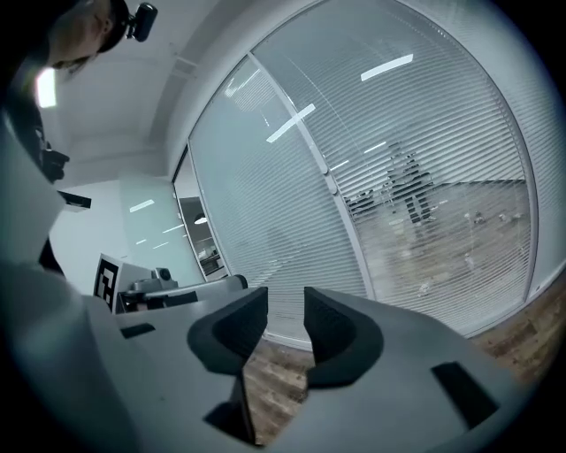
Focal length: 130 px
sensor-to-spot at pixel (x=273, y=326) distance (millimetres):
1110
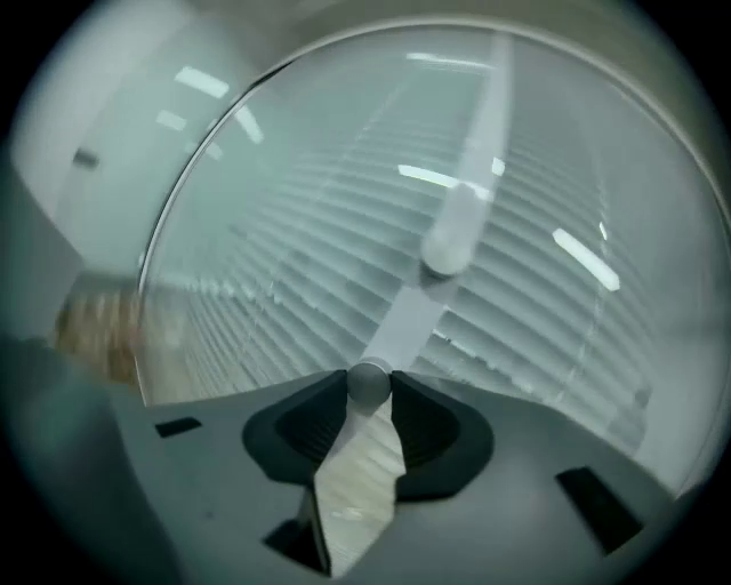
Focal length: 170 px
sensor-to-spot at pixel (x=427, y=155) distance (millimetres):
172
